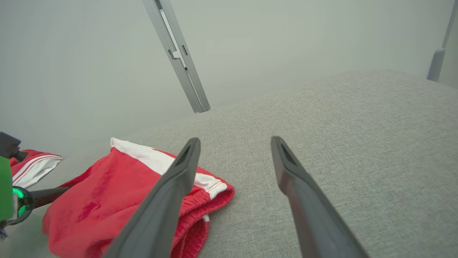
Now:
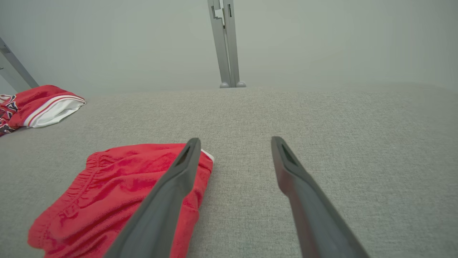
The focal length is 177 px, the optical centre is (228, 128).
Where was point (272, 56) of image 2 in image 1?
[233, 80]
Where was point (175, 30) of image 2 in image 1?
[141, 77]
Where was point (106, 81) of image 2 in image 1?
[85, 137]
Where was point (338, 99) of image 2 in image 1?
[285, 100]
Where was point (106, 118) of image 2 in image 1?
[81, 167]
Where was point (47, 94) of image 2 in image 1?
[23, 158]
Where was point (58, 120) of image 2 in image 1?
[36, 180]
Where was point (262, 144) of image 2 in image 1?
[220, 152]
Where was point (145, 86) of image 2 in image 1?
[123, 133]
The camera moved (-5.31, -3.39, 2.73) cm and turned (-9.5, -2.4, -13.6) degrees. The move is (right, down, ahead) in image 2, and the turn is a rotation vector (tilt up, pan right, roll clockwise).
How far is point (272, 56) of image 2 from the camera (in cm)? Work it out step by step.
Same point in image 1: (233, 80)
Lens distortion: small
With the camera's turn undone = (233, 80) rotated by (9.5, 2.4, 13.6) degrees = (256, 50)
Shift in x = 256 - 272 = -16 px
Pixels from centre = 256 - 228 = 28 px
Depth = (focal length · move right - pixels from centre · move ahead) / shift = (177 · (-5.31) - 28 · 2.73) / (-16) = (-939.87 - 76.44) / (-16) = -1016.31 / (-16) = 63.5 cm
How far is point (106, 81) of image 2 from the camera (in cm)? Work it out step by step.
Same point in image 1: (85, 137)
Lens distortion: small
With the camera's turn undone = (85, 137) rotated by (9.5, 2.4, 13.6) degrees = (99, 75)
Shift in x = 99 - 106 = -7 px, too small to triangulate
Depth ≈ 79.3 cm
